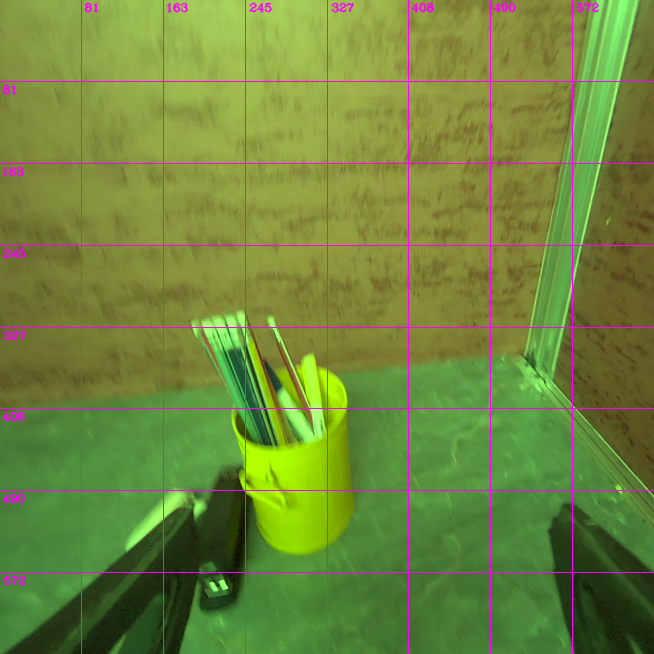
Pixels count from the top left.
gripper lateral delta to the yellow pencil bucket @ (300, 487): Left 5.6cm.
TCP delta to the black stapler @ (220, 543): Left 11.7cm, then down 18.2cm, then forward 11.9cm.
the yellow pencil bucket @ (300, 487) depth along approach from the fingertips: 14.2cm.
